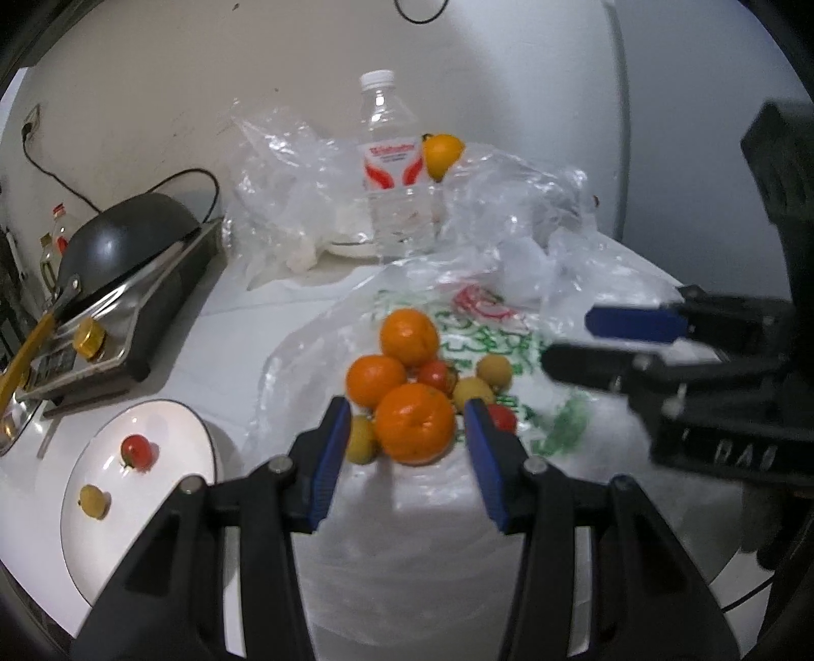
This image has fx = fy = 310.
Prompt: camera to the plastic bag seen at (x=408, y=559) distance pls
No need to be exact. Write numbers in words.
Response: Twelve centimetres.

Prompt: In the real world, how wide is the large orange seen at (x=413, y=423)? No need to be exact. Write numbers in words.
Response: Four centimetres.

